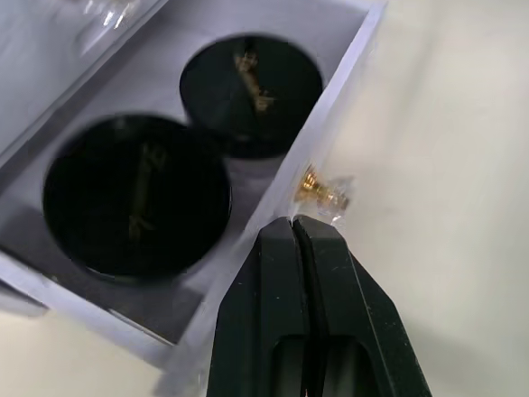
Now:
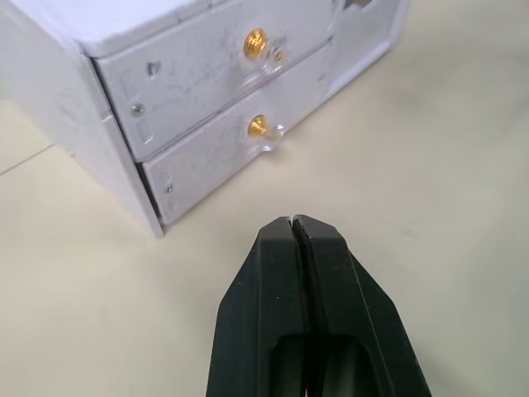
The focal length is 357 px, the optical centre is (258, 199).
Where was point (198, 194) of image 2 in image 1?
hidden
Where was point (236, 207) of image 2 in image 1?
hidden
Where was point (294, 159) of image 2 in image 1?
hidden
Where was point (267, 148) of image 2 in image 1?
hidden
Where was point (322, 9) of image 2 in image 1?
out of view
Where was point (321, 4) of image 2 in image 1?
out of view
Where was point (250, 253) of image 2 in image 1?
on the gripper
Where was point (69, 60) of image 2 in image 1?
out of view
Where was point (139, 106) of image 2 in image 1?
out of view
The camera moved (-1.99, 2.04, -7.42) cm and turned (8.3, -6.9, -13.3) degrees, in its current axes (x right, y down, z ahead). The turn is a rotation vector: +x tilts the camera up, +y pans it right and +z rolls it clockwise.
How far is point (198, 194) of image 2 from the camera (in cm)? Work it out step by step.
Same point in image 1: hidden, so can't triangulate
Depth ≈ 20.4 cm
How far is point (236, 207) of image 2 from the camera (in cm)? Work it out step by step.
Same point in image 1: hidden, so can't triangulate
Depth ≈ 22.9 cm
